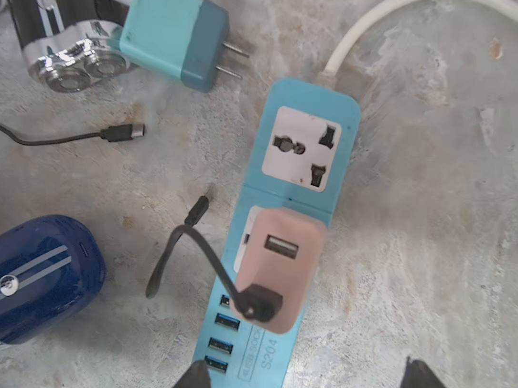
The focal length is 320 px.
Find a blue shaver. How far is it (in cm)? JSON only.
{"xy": [25, 280], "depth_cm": 17.1}
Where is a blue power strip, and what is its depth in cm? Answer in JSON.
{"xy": [245, 354], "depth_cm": 16.7}
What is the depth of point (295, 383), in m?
0.196
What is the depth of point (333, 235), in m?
0.196
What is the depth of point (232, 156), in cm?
19.8
